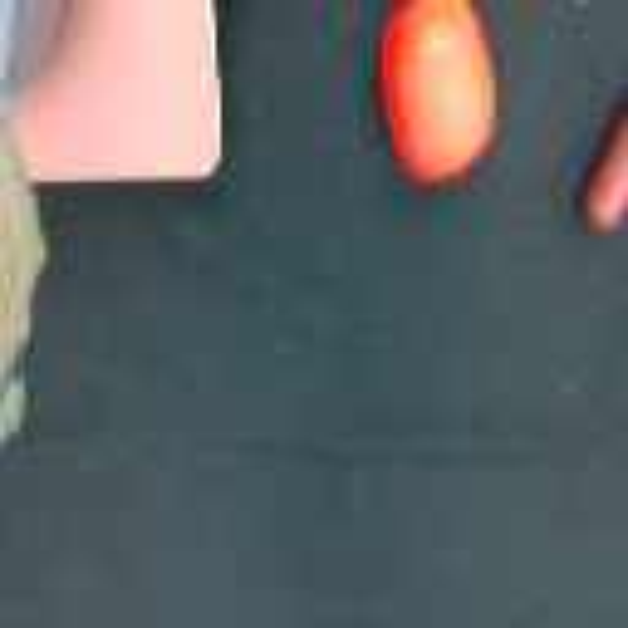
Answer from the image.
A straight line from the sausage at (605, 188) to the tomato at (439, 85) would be 10.4 cm long.
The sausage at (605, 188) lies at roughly 30.7 cm from the camera.
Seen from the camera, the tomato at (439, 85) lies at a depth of 26.9 cm.
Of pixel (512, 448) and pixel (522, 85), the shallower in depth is pixel (522, 85).
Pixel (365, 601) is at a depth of 38.5 cm.
